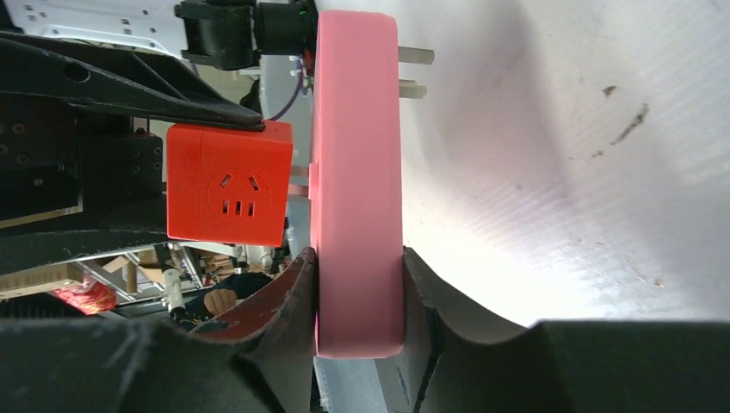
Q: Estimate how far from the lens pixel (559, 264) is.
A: 17.1 centimeters
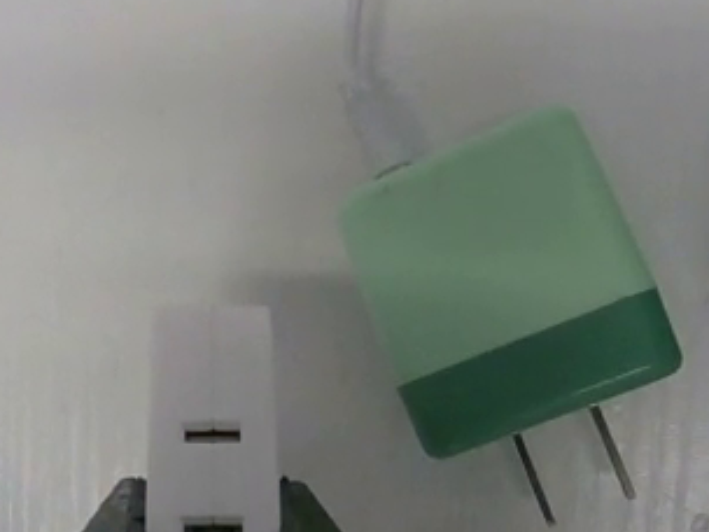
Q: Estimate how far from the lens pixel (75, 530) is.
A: 18.8 centimeters
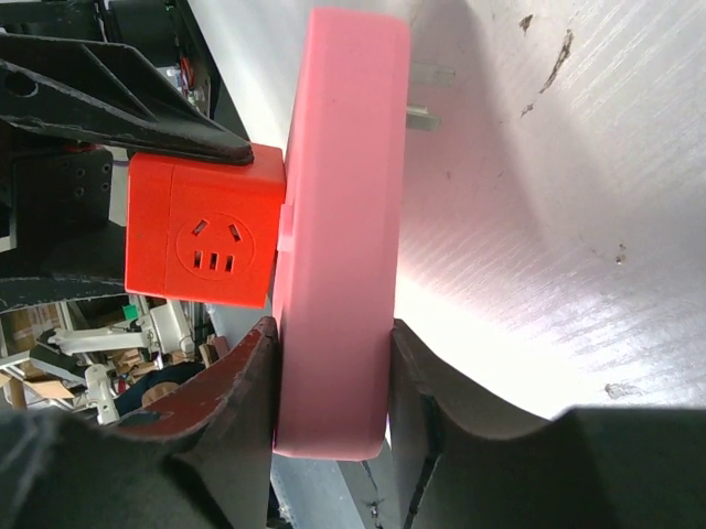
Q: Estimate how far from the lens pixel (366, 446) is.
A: 12.6 centimeters
